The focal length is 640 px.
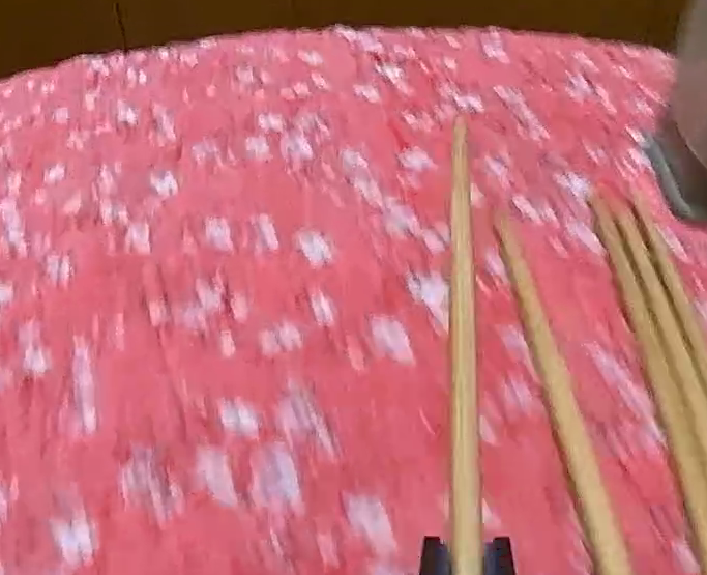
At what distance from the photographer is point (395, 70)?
274 mm

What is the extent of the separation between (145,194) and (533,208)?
0.136 m

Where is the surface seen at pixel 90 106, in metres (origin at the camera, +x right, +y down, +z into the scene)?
(-0.127, -0.090, 0.280)

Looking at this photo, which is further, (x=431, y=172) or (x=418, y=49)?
(x=418, y=49)

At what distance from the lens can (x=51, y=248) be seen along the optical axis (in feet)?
0.683

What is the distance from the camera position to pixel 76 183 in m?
0.234

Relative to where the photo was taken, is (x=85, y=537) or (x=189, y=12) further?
(x=189, y=12)

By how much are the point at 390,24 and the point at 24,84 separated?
3.595 ft

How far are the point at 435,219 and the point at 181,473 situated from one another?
10.9 cm

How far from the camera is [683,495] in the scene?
0.127 meters

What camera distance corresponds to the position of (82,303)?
0.614 feet

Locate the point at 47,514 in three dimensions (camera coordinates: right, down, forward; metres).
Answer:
(-0.078, 0.051, 0.137)

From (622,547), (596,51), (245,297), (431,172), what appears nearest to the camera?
(622,547)

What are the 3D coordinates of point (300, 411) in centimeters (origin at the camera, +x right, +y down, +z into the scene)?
(-1.3, 3.0, 15.3)

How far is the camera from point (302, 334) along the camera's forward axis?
0.170m

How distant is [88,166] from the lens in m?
0.242

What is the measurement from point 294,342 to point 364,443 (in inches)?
1.45

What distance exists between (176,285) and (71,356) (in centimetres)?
3.8

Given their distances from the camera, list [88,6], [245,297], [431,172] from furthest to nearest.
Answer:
[88,6]
[431,172]
[245,297]

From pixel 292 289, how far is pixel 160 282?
0.042 meters

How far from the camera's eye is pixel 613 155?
22.4 cm

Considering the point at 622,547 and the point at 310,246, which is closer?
the point at 622,547

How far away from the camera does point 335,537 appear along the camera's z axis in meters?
0.129
